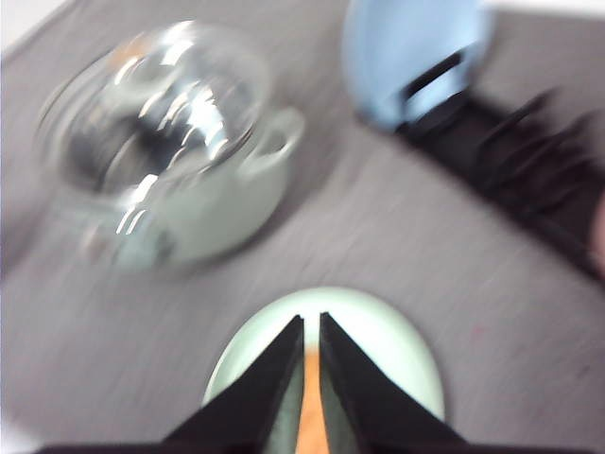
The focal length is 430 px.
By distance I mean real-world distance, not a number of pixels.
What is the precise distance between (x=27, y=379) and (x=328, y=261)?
1.079 feet

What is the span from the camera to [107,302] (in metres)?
0.472

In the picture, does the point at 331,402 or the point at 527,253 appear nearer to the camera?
the point at 331,402

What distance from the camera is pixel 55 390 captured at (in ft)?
1.391

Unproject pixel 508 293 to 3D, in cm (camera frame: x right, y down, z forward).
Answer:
(19.0, 6.5, 41.4)

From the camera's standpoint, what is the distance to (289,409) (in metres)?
0.089

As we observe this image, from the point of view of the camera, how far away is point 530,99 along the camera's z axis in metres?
0.548

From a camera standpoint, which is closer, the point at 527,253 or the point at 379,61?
the point at 527,253

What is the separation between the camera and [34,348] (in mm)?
453

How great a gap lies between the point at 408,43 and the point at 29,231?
524mm

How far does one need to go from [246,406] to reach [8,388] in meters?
0.480

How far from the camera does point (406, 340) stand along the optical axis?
38.3 cm

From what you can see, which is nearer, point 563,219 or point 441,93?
point 563,219

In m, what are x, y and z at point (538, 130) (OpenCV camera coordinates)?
(0.260, -0.108, 0.492)

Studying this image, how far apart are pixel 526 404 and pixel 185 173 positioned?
0.350 meters

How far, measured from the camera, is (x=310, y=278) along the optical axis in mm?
453

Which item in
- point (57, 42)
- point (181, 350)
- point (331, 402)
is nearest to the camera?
point (331, 402)

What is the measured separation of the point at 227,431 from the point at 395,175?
468 mm

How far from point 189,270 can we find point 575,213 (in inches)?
16.31

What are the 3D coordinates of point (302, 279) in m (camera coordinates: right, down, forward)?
(-0.009, 0.057, 0.454)

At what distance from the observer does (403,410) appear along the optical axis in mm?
76

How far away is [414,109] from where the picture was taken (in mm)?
519

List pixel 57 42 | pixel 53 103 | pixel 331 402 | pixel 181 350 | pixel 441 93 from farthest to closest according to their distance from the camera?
1. pixel 57 42
2. pixel 441 93
3. pixel 53 103
4. pixel 181 350
5. pixel 331 402
